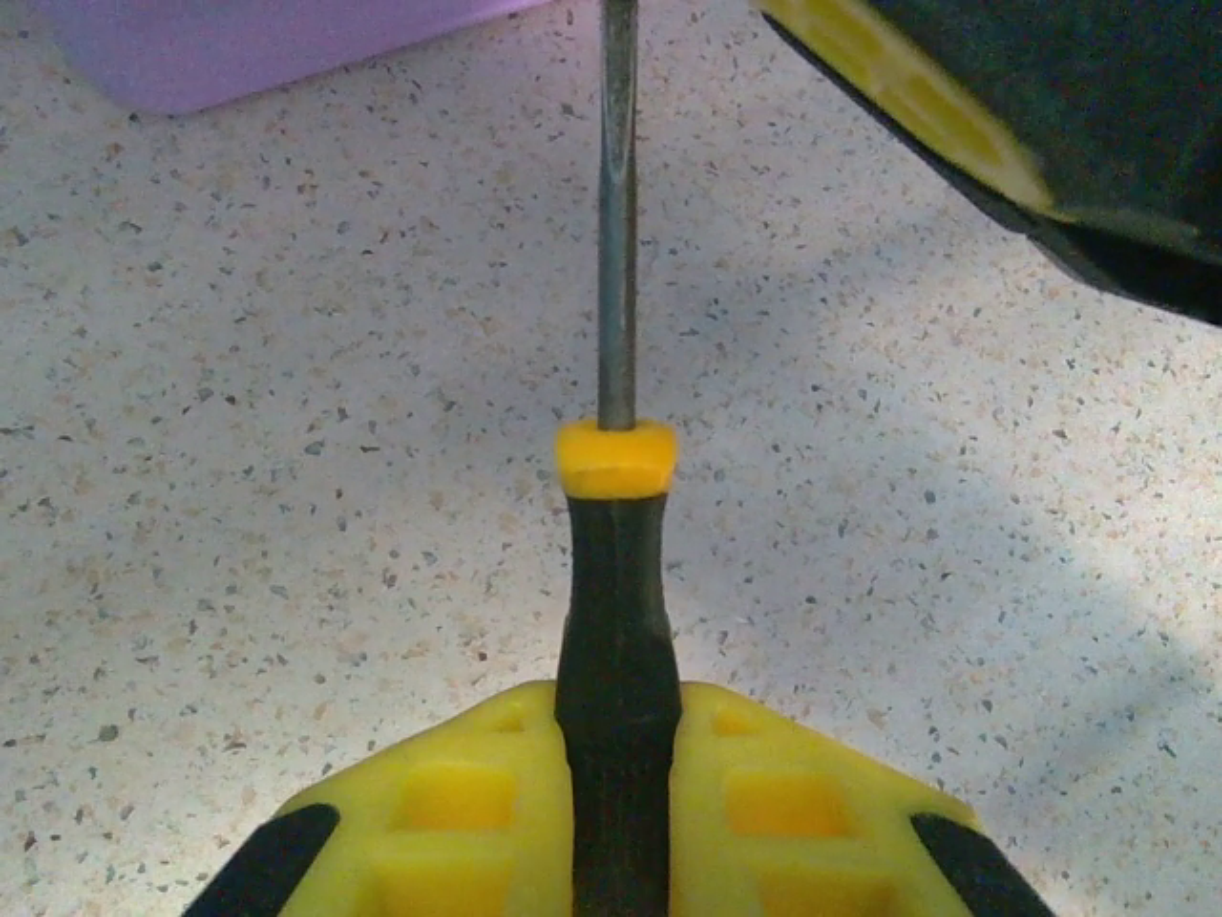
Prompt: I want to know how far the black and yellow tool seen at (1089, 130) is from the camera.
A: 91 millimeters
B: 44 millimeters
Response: B

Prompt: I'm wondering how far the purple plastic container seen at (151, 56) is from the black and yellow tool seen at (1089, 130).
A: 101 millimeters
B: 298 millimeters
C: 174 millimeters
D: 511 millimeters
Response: C

